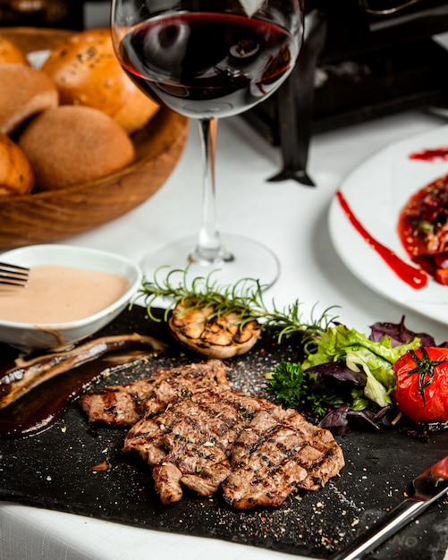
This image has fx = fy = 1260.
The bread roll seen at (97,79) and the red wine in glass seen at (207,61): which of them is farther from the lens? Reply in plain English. Between the bread roll seen at (97,79) and the red wine in glass seen at (207,61), the object deeper in the scene is the bread roll.
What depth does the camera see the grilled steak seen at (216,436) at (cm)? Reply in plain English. The grilled steak seen at (216,436) sits 60.4 cm from the camera.
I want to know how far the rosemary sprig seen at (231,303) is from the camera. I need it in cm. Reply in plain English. From the lens, the rosemary sprig seen at (231,303) is about 69.7 cm away.
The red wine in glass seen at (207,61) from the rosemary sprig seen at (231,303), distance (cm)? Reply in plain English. Measured in 3D, the distance from the red wine in glass seen at (207,61) to the rosemary sprig seen at (231,303) is 13.2 cm.
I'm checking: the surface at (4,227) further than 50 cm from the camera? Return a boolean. true
